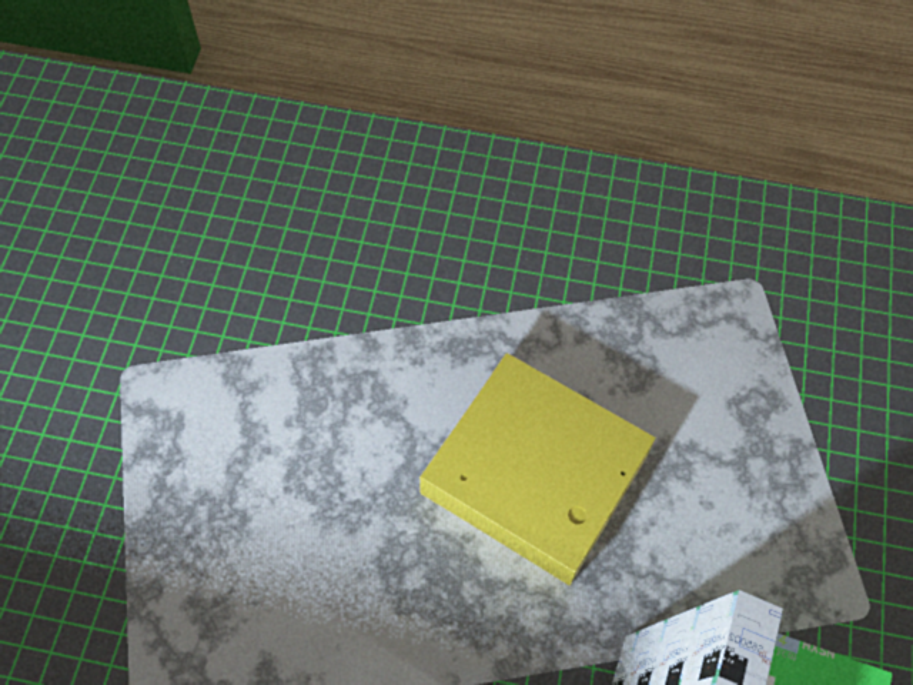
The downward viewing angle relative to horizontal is 63 deg.
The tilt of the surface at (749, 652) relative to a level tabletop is 12 deg.
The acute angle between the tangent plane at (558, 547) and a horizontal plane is 0 deg.
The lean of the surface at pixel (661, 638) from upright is 12 deg.
